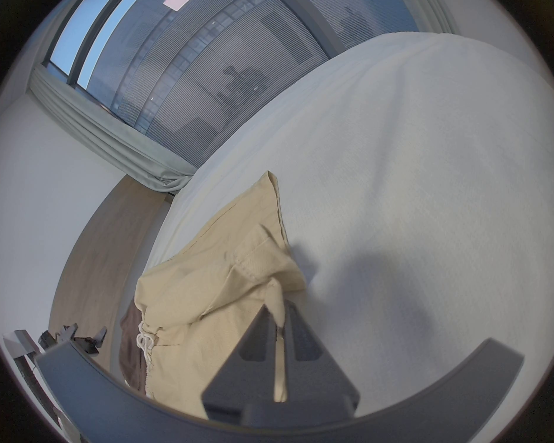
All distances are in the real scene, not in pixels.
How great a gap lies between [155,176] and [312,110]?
120.6 cm

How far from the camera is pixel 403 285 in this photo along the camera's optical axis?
0.06 m

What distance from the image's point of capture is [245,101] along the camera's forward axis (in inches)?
34.20

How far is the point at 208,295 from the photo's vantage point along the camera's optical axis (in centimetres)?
14.2

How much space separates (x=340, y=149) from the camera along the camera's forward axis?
151 mm

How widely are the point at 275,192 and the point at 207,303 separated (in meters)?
0.15

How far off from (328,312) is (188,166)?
1.29m

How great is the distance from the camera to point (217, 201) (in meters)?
0.33

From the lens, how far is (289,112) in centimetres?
34.6

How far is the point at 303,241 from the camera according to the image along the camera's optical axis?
4.97 inches

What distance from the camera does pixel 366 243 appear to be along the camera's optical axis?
9.0cm

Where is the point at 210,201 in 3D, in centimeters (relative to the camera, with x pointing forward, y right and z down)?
(36.8, -16.9, -5.1)

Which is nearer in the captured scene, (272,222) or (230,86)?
(272,222)

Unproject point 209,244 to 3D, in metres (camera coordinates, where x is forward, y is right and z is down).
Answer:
(0.240, -0.112, 0.038)

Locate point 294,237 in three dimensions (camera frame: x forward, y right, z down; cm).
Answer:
(13.5, 1.5, 1.4)

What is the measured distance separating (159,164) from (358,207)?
1.30m

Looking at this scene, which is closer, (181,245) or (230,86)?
(181,245)

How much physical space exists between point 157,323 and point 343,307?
27.0cm

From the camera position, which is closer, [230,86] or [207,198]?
[207,198]

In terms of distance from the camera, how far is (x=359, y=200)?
109 mm

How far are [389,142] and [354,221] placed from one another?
0.288 ft

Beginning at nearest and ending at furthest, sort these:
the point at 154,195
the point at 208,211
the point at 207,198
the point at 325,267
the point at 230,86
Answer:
the point at 325,267 < the point at 208,211 < the point at 207,198 < the point at 230,86 < the point at 154,195

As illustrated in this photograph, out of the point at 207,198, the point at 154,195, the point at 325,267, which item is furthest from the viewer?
the point at 154,195
